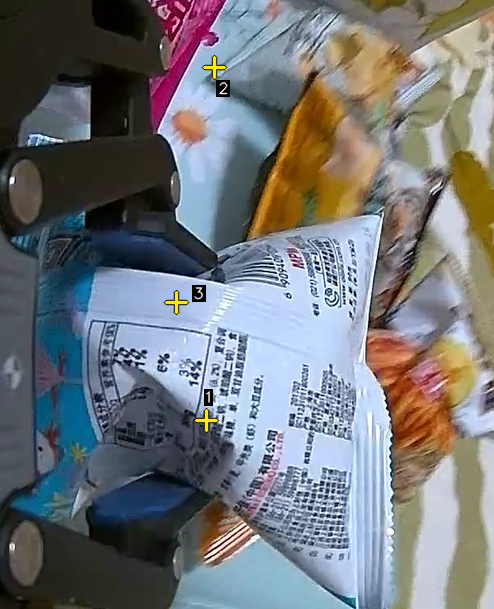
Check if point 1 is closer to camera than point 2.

Yes.

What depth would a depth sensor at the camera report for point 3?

11.9 centimeters.

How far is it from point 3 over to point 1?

2.3 centimeters.

